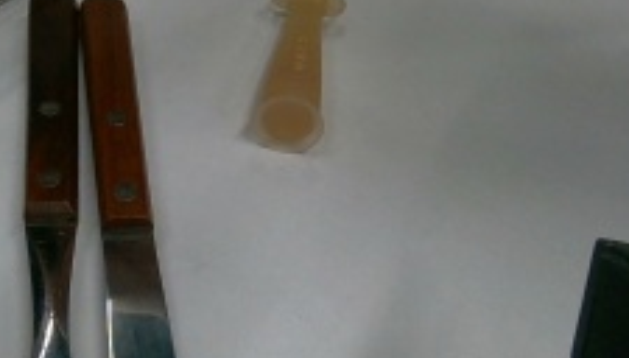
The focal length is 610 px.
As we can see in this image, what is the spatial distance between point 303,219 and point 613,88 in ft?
0.48

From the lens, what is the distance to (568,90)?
242 millimetres

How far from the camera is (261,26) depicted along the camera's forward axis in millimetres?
230

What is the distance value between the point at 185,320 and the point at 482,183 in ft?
0.34

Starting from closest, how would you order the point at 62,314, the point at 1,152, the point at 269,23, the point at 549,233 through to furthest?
the point at 62,314
the point at 1,152
the point at 549,233
the point at 269,23

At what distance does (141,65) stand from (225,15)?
45 millimetres

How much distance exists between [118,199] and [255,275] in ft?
0.13

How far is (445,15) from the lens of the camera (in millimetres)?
261

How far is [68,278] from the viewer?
136 millimetres

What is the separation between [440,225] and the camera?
0.18m

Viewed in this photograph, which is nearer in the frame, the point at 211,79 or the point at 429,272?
the point at 429,272

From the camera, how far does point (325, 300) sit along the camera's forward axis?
0.15 metres

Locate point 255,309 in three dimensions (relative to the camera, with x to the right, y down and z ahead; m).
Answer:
(-0.015, 0.032, 0.148)

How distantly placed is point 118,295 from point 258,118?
2.85 inches

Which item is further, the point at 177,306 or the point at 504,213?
the point at 504,213

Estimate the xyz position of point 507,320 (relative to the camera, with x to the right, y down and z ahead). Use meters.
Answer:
(0.049, 0.037, 0.163)

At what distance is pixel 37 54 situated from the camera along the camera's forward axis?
17.9cm

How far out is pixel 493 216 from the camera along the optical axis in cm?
18.8

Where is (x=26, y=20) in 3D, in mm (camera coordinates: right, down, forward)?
(-101, -56, 203)

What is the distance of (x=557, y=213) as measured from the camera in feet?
0.64

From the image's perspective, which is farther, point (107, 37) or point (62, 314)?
point (107, 37)

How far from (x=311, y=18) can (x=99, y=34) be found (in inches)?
2.95

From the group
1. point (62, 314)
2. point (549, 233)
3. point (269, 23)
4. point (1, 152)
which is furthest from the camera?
point (269, 23)
